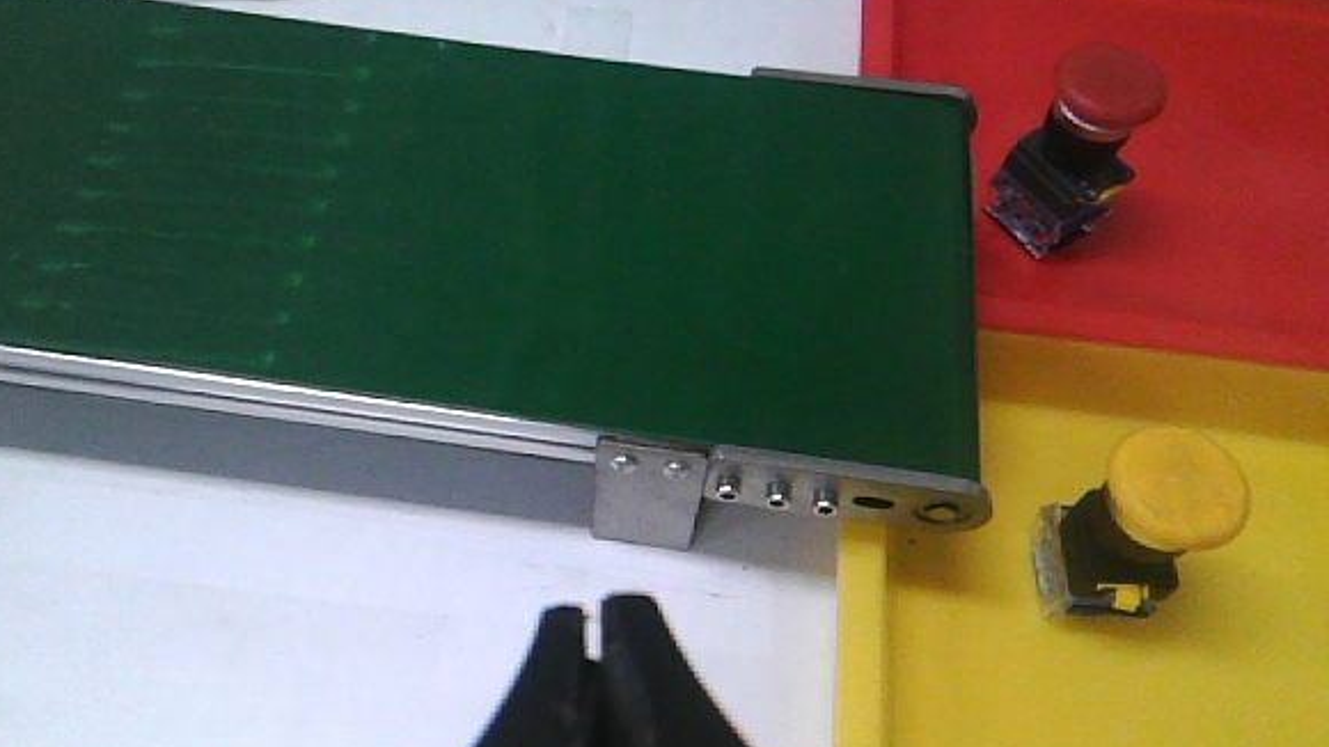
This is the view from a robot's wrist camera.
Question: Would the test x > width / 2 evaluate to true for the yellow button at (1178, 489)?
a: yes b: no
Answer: a: yes

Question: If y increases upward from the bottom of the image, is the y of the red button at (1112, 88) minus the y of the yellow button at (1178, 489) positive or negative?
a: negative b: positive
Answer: b: positive

